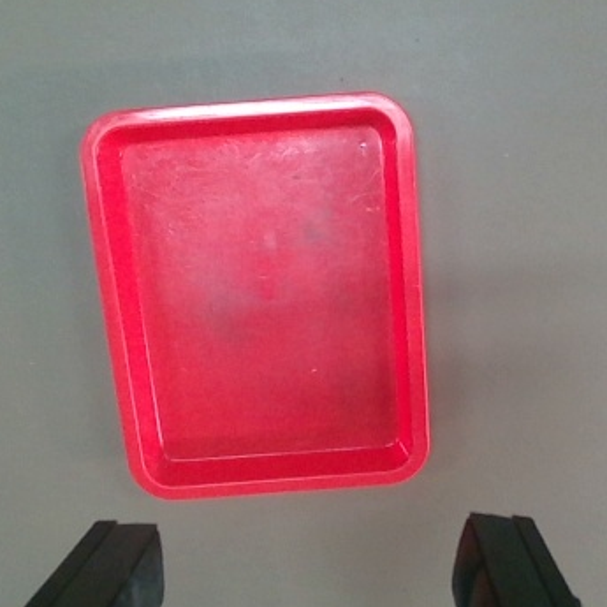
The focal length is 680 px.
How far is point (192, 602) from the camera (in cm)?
66.0
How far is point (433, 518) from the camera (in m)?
0.64
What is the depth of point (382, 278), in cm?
58.8
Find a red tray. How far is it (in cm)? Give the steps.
Position in the image: (254, 224)
Edge pixels: (243, 102), (273, 490)
Size in pixels = √((273 - 243)² + (490 - 102)²) = 389 px
Actual size ≈ 32.9 cm
Distance = focal length × actual size / size in pixels = 680 × 32.9 / 389 = 57.5 cm
